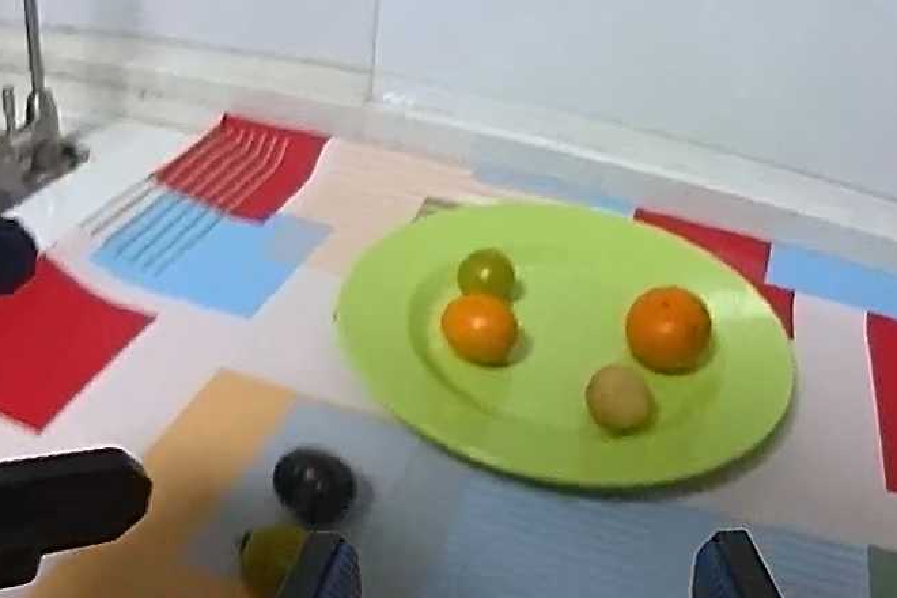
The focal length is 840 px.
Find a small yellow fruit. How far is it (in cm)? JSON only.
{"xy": [623, 407], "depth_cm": 34.3}
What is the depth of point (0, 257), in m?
0.15
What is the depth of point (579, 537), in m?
0.31
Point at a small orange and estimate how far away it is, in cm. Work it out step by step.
Pixel: (667, 326)
Opposite edges: (625, 330), (711, 330)
Size in the image = 711 − 625 = 86 px
Physical size ≈ 4.0 cm
Depth = focal length × physical size / size in the image = 840 × 4.0 / 86 = 39.1 cm
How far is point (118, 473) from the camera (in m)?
0.12
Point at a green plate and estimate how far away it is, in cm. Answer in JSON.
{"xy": [517, 419], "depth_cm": 35.0}
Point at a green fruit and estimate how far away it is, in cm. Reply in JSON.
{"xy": [487, 271], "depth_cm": 40.8}
